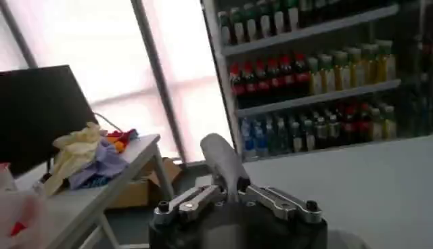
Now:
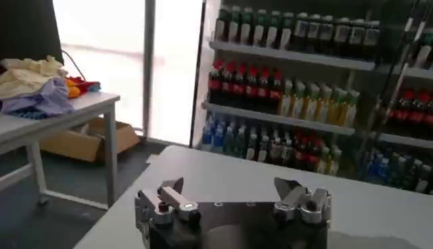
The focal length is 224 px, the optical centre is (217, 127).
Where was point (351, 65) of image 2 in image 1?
[371, 16]
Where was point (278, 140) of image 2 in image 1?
[321, 120]
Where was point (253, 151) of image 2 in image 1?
[300, 140]
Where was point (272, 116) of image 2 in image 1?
[307, 98]
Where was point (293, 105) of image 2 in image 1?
[325, 80]
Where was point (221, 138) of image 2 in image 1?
[263, 138]
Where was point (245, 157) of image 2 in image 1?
[293, 149]
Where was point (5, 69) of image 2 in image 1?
[59, 149]
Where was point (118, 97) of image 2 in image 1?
[158, 135]
